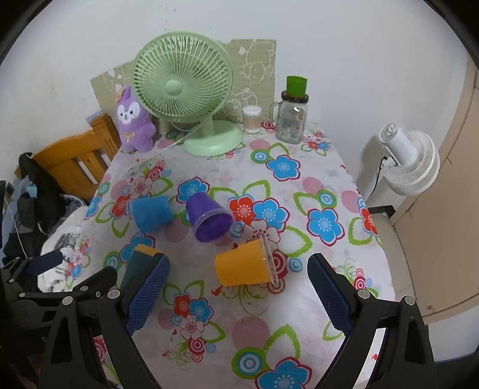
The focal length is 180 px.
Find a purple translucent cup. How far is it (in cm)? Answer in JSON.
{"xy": [203, 207], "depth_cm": 29.5}
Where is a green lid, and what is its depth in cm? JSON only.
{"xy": [295, 83], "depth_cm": 35.8}
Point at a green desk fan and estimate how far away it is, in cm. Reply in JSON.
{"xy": [182, 77], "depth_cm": 26.5}
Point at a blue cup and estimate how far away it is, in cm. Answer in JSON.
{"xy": [150, 212], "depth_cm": 31.0}
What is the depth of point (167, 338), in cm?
22.4
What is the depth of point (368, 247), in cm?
29.4
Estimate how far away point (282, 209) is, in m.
0.36
